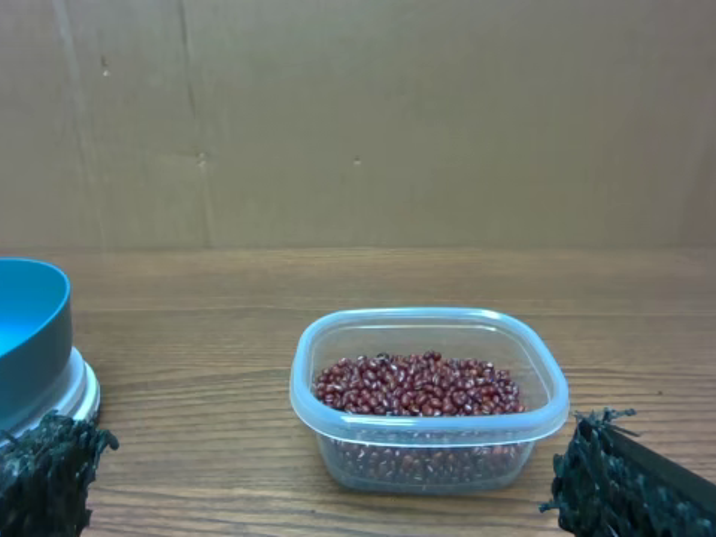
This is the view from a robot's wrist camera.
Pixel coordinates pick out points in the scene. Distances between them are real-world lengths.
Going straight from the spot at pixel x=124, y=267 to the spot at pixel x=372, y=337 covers 15.0 inches.
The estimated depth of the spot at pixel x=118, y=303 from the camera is 19.8 inches.
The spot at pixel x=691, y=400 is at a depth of 14.7 inches.
